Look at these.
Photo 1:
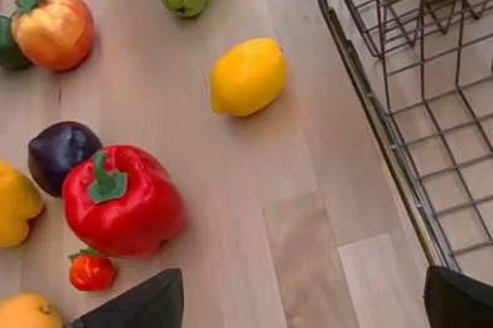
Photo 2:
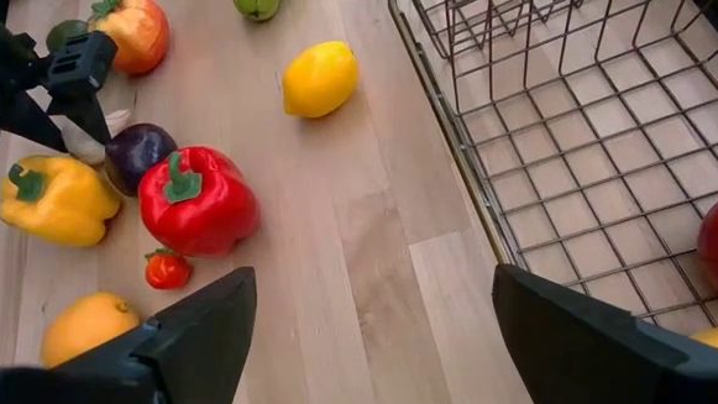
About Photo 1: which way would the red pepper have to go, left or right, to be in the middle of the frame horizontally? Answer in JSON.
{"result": "right"}
